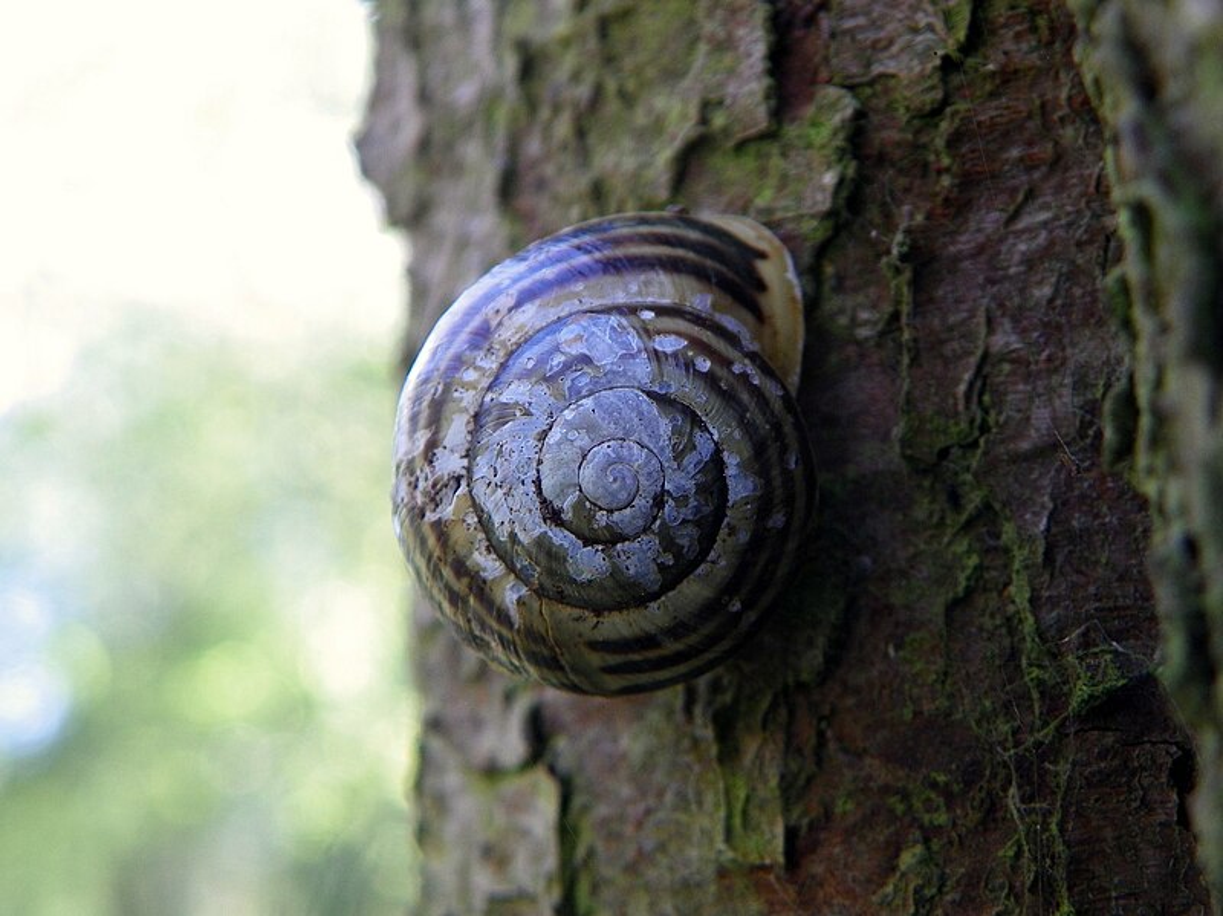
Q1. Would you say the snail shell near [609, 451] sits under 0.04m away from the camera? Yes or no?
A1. No

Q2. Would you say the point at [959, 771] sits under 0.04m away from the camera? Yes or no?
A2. No

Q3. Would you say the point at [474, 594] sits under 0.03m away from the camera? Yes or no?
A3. No

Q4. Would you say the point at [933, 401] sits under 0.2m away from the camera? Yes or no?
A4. Yes

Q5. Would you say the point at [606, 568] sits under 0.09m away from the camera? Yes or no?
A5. Yes

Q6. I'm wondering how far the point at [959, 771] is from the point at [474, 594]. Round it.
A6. A string stretched from the point at [474, 594] to the point at [959, 771] would measure 2cm.

